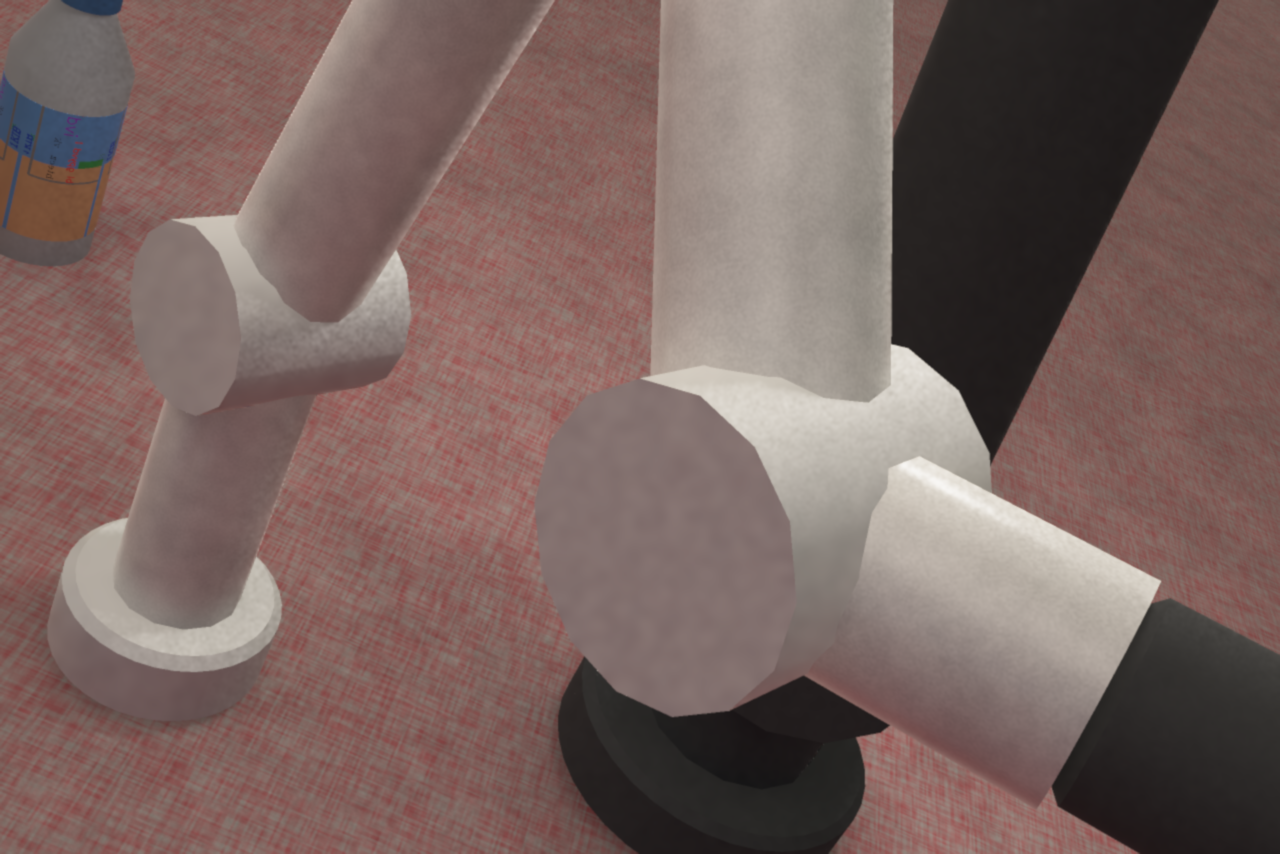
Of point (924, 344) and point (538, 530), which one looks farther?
point (924, 344)

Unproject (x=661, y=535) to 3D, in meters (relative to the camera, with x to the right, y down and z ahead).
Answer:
(0.004, 0.019, 0.277)

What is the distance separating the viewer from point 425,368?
824mm

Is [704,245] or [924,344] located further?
[924,344]

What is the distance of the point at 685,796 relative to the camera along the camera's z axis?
1.977ft

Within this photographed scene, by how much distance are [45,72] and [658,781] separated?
0.418 meters

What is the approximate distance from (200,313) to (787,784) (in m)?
0.308

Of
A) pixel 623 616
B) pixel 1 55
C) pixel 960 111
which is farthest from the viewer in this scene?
pixel 1 55

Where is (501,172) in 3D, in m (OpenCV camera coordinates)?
(-0.094, -0.172, 1.046)

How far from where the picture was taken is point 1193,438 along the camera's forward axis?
1177 mm

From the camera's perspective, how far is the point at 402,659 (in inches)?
25.52

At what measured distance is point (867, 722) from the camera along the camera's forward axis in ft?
1.847

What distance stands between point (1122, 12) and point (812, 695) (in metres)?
0.260

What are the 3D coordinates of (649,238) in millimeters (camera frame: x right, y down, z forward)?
(7, -129, 1060)

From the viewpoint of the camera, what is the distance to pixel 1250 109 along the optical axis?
217.8 cm

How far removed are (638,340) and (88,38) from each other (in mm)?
369

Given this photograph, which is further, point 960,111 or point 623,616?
point 960,111

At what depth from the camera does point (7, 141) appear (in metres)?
0.721

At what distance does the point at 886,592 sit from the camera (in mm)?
271

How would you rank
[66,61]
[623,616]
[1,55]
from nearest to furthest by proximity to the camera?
[623,616], [66,61], [1,55]

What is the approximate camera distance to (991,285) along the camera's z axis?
0.498 m

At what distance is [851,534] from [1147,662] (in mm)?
54

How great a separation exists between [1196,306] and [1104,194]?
3.276ft
